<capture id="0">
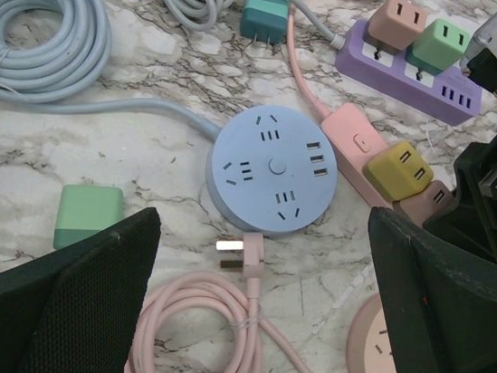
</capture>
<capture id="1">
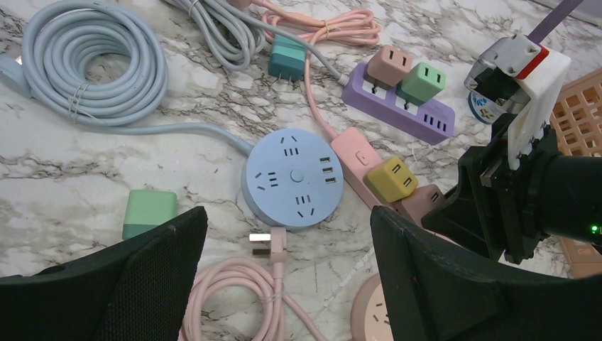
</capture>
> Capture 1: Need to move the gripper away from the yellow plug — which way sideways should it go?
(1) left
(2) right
(1) left
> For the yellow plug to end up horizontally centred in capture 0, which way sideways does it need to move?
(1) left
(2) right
(1) left
